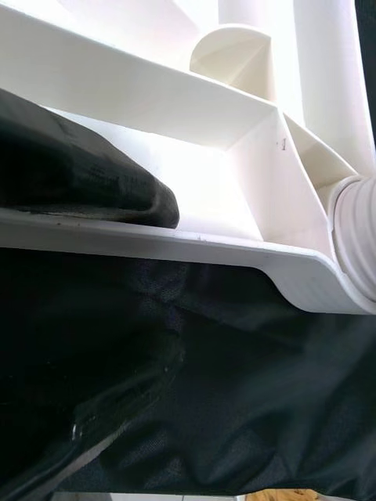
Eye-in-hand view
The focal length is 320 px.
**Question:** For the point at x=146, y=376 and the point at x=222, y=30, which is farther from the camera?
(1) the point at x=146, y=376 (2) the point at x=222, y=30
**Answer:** 2

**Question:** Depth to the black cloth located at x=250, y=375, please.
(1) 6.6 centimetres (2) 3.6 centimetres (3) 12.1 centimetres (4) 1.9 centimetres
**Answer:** 3

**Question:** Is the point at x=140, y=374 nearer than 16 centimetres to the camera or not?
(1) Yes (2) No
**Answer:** 1

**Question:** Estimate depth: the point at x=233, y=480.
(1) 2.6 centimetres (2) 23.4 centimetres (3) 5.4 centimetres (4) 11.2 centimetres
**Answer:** 4

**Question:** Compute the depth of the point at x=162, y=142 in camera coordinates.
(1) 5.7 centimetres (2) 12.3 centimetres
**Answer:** 2

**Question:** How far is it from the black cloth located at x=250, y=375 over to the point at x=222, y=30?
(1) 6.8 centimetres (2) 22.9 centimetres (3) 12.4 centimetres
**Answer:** 3

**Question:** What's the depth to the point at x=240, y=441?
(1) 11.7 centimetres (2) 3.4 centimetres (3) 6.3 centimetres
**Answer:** 1

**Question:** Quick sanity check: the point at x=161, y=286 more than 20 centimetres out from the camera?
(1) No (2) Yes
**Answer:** 1

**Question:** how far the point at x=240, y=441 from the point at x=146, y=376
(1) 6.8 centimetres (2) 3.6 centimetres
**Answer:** 1

